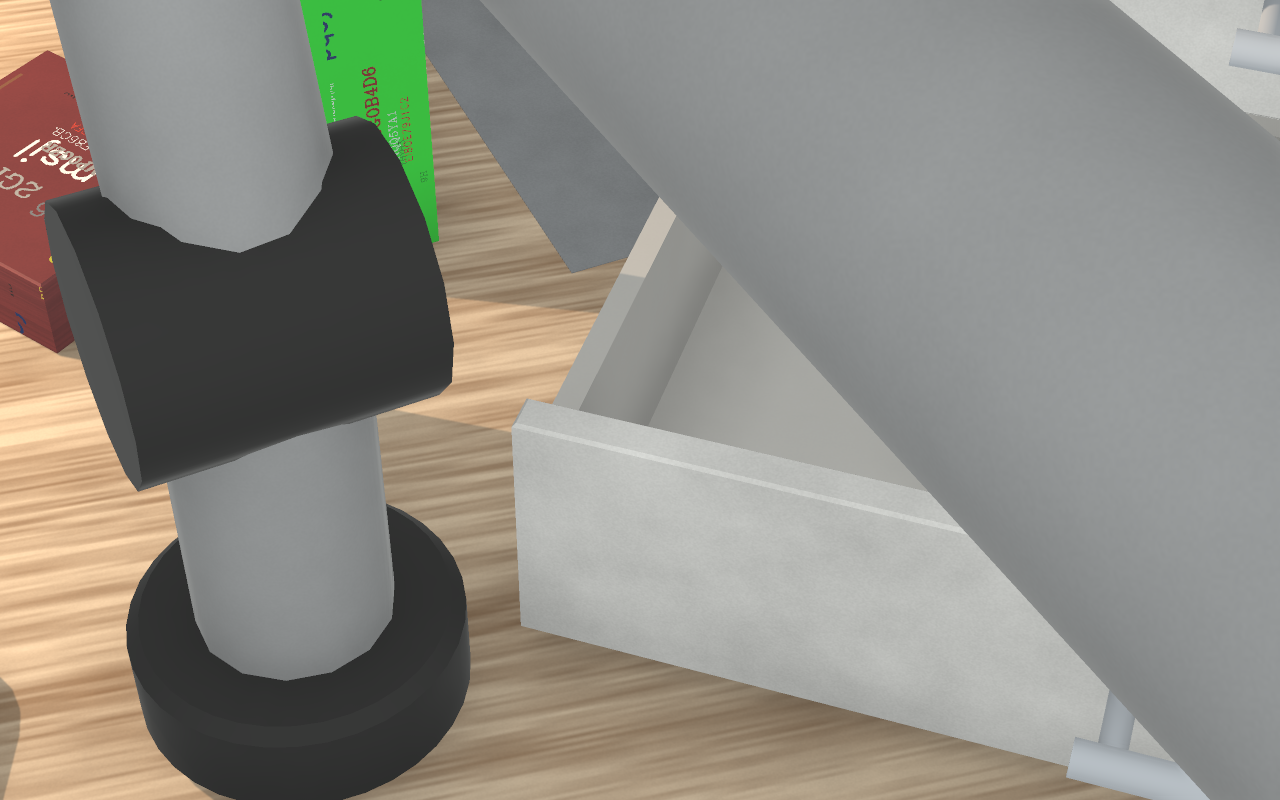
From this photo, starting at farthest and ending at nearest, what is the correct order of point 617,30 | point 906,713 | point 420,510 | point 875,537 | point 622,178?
point 622,178 > point 420,510 > point 906,713 > point 875,537 > point 617,30

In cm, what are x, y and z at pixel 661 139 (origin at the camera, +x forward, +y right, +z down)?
(27.0, 0.3, -3.2)

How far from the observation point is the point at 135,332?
49.7cm

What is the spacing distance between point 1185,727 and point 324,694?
1.329ft

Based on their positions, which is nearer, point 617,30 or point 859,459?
point 617,30

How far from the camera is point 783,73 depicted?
0.253 meters

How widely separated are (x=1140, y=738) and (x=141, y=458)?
0.280 m

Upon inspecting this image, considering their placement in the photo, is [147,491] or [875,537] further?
[147,491]

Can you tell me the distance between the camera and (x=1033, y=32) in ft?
0.803

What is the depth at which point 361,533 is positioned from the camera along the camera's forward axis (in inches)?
22.78

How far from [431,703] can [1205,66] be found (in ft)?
1.008

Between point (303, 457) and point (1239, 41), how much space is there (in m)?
0.295

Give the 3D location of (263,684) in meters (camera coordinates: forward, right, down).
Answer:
(0.599, -0.104, 0.079)

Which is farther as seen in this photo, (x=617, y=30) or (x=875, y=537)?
(x=875, y=537)

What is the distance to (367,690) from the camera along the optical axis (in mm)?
597

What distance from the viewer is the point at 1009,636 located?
58.4 centimetres

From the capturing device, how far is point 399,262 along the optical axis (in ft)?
1.698

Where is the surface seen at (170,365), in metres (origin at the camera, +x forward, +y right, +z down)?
(0.500, -0.108, -0.008)

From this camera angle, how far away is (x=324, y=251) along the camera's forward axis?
20.13 inches

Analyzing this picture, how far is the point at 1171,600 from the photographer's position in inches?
8.49

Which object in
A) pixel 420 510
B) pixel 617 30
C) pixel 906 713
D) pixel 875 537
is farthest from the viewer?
pixel 420 510

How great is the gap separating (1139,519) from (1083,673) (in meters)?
0.379

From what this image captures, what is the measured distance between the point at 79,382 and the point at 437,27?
240 mm
